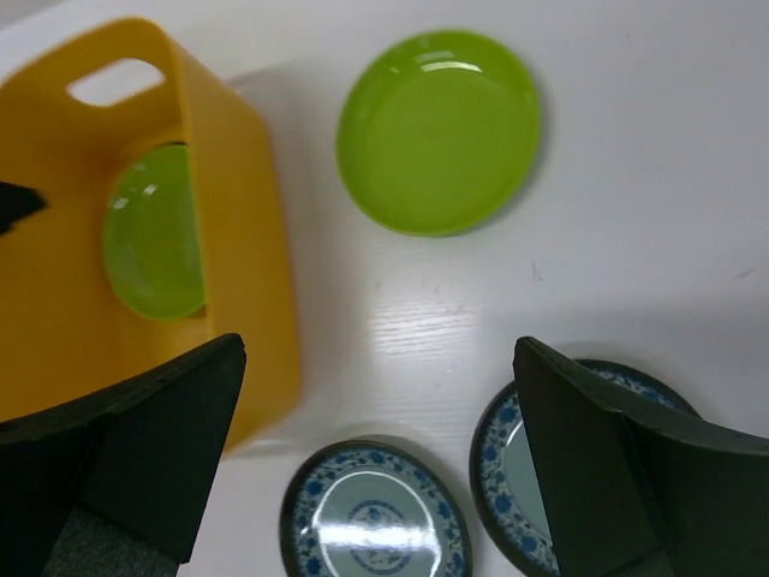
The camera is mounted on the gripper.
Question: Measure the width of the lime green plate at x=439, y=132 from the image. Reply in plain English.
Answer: Side to side, the width of the lime green plate at x=439, y=132 is about 149 millimeters.

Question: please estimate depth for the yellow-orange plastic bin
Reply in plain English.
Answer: The distance between the lens and the yellow-orange plastic bin is 391 millimeters.

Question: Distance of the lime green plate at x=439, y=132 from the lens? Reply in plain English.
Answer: From the viewpoint of this photo, the lime green plate at x=439, y=132 is 350 millimeters away.

